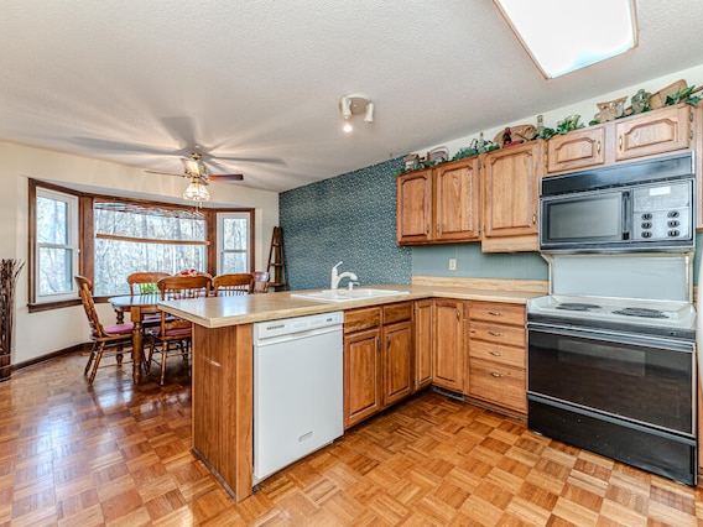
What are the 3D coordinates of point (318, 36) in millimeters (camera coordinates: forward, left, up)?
(1758, 176, 1192)

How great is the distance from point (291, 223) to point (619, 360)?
4316 mm

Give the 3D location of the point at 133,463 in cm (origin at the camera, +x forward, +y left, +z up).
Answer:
(182, 122, -112)

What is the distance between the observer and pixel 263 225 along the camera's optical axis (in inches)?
210

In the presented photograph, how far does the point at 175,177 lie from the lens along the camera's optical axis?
430 cm

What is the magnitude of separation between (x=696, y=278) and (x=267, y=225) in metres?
4.79

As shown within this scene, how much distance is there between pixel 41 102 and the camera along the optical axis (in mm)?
2344

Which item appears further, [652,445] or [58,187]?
[58,187]

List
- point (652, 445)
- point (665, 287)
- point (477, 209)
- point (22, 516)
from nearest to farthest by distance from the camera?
point (22, 516), point (652, 445), point (665, 287), point (477, 209)

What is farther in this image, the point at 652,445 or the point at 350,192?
the point at 350,192

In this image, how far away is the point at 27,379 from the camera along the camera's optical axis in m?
3.02

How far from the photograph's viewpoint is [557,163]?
2.45 metres

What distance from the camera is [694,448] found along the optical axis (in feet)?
5.81

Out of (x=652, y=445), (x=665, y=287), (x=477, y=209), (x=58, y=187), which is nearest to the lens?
(x=652, y=445)

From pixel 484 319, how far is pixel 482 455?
919 mm

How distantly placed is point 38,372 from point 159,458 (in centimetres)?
240

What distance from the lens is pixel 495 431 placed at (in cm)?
232

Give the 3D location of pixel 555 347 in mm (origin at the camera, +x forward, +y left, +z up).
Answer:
(2179, -1267, -522)

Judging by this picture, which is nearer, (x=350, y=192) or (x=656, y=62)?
(x=656, y=62)

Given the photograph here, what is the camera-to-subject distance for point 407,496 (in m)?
1.66

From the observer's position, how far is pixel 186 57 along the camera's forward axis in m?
1.88

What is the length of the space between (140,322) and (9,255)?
1617mm

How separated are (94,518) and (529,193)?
10.4 feet
